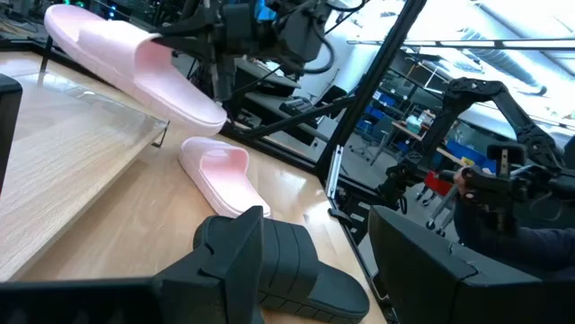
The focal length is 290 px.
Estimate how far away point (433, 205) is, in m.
3.775
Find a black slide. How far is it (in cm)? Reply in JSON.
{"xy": [308, 289], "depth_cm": 29.4}
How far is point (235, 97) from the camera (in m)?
1.089
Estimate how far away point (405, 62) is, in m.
4.425
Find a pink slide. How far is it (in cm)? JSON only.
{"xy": [110, 46], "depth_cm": 35.9}
